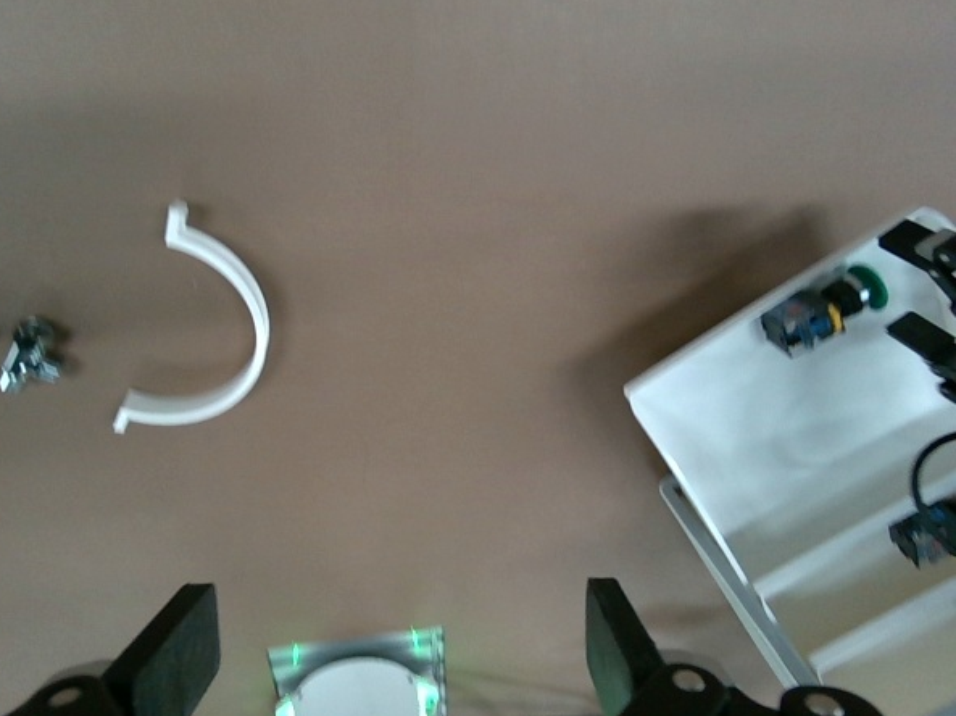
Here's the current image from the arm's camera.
Input: can u tell if the white curved clip near (260, 324) is left or right of gripper
Output: left
Input: How far does the hand need to go straight ahead to be even with the white curved clip near (260, 324)? Use m.
Output: 0.321
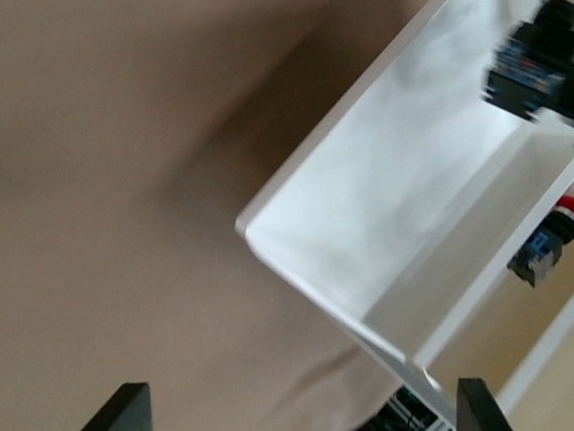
Input: can u tell if the button near (570, 0) is left or right of gripper
Output: right
Input: How far does the hand need to go straight ahead to be even with the button near (570, 0)? Use m.
Output: 0.161
